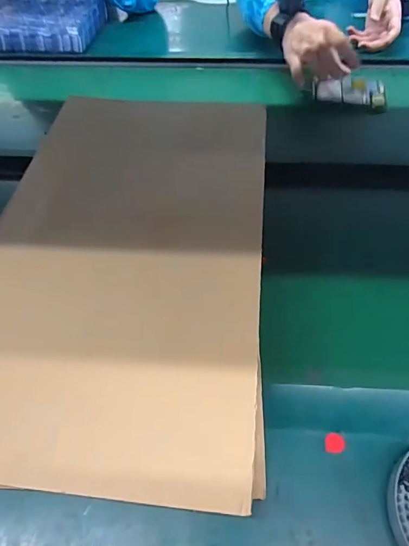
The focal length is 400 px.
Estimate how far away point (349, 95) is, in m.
0.682
